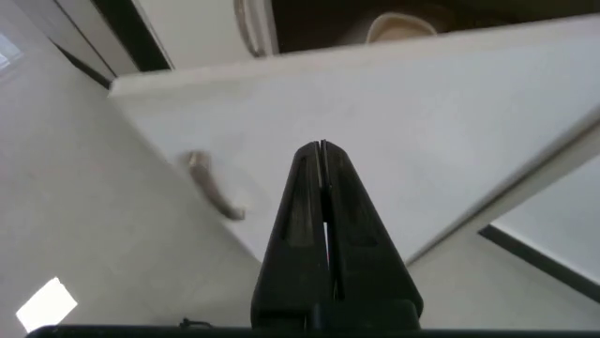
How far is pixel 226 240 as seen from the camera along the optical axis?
96.2 cm

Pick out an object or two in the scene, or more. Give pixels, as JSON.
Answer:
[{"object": "handle", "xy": [215, 186]}]

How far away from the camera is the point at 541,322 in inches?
31.74

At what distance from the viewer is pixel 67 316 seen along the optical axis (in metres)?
0.89
